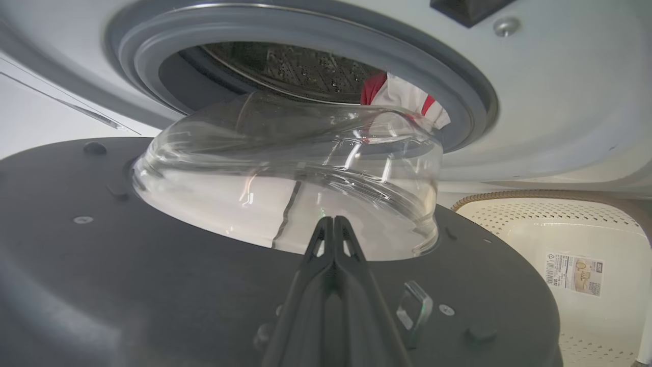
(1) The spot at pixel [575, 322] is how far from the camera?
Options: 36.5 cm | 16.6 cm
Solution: 36.5 cm
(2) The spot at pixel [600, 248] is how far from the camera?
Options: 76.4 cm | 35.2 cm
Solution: 35.2 cm
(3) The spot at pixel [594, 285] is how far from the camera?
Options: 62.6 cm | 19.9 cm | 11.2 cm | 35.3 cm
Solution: 35.3 cm
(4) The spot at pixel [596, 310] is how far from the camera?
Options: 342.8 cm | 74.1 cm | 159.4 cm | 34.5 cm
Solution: 34.5 cm
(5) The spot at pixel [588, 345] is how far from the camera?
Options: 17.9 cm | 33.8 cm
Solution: 33.8 cm
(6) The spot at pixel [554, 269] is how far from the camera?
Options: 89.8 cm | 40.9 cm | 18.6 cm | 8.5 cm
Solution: 40.9 cm
